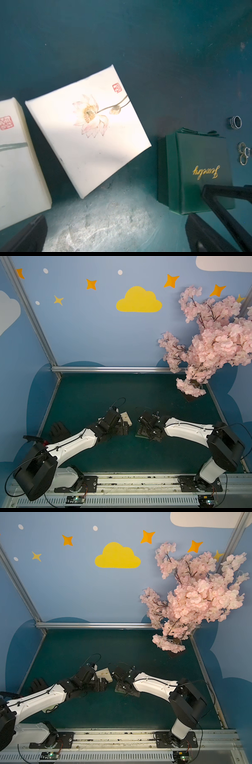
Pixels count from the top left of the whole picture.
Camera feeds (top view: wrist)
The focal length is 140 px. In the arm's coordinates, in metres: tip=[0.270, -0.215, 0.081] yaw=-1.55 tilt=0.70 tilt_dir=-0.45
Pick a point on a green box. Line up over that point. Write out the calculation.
Green box: pixel (198, 153)
Spot straight below the gripper: (94, 190)
Offset right in the image ≈ 0.115 m
Offset up in the image ≈ 0.039 m
Image right, in the arm's axes = (cos(yaw), sin(yaw)) = (cos(-1.55), sin(-1.55)) = (0.021, -1.000)
Image up, in the arm's axes = (-sin(yaw), cos(yaw)) = (1.000, 0.021)
Move = offset right × image right + offset up × image up = 0.115 × (0.021, -1.000) + 0.039 × (1.000, 0.021) = (0.041, -0.114) m
Target = tip + move = (0.270, -0.215) + (0.041, -0.114) = (0.311, -0.329) m
Length of the move = √(0.041² + (-0.114)²) = 0.121 m
Lined up to begin with (within 0.02 m)? 0.121 ≥ 0.02, so no
